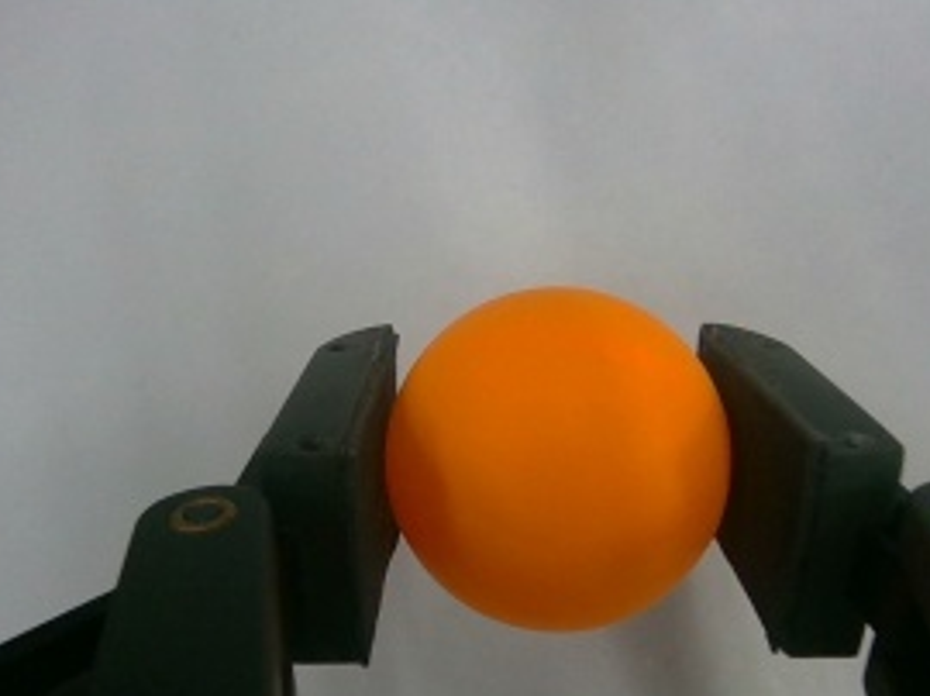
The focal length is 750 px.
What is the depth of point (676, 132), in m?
0.14
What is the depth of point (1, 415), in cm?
15.2
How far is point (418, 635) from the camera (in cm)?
13.4
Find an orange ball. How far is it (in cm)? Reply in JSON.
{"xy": [559, 428], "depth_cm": 8.7}
